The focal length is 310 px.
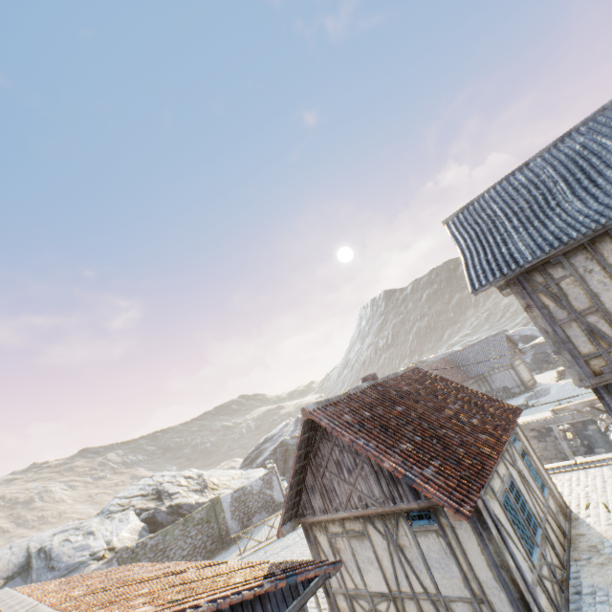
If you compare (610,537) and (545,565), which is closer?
(545,565)

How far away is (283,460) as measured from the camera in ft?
121

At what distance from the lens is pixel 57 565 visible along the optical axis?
17.9 m

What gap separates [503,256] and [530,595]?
24.0ft

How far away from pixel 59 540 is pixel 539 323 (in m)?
29.5

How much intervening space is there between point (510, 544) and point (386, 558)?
3.05 m

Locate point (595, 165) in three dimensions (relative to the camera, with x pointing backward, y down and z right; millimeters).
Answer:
(-7559, -3460, 7145)

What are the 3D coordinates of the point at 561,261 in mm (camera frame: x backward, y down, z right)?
(-7230, -1051, 6044)

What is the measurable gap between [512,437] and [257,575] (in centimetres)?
849

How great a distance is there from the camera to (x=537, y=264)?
7.51 m

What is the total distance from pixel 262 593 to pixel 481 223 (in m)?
10.4

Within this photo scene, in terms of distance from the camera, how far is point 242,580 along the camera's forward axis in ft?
17.7

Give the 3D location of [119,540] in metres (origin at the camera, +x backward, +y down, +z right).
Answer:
(-20.06, 15.39, -12.26)

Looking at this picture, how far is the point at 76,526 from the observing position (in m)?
22.3

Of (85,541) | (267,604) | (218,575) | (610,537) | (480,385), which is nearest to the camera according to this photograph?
(267,604)

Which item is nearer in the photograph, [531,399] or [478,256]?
[478,256]

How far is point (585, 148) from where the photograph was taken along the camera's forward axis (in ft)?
26.1

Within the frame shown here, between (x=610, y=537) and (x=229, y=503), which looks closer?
(x=610, y=537)

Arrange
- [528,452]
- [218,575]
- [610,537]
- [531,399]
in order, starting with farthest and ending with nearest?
[531,399], [528,452], [610,537], [218,575]

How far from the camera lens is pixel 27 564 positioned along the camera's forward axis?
61.9 feet

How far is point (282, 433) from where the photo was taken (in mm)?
44531

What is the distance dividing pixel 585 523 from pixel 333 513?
24.5ft

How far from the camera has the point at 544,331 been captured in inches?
295
